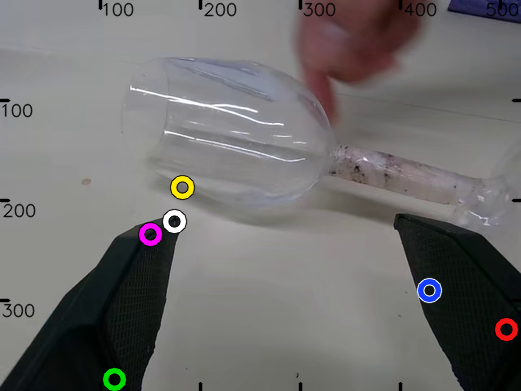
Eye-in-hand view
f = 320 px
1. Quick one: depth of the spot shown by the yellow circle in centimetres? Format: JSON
{"value_cm": 18.9}
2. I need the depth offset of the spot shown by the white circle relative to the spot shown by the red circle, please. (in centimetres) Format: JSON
{"value_cm": 3.9}
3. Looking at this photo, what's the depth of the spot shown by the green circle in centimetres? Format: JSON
{"value_cm": 6.3}
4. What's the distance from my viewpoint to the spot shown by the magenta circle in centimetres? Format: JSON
{"value_cm": 8.1}
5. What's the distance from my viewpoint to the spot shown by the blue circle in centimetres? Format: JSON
{"value_cm": 8.4}
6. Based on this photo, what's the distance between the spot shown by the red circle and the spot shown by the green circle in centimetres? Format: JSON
{"value_cm": 7.6}
